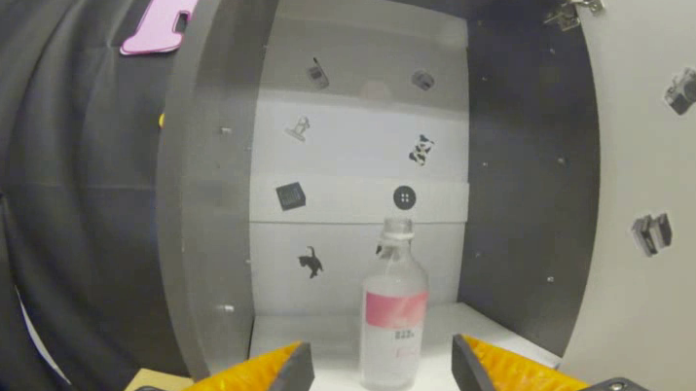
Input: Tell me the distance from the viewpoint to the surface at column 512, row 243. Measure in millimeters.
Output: 391
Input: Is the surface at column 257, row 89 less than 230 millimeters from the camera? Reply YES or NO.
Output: NO
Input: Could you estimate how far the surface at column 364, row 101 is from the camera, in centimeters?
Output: 47.7
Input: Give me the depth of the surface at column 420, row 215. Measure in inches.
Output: 19.8
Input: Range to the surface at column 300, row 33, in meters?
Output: 0.449
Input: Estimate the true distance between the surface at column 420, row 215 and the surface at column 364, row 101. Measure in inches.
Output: 9.0
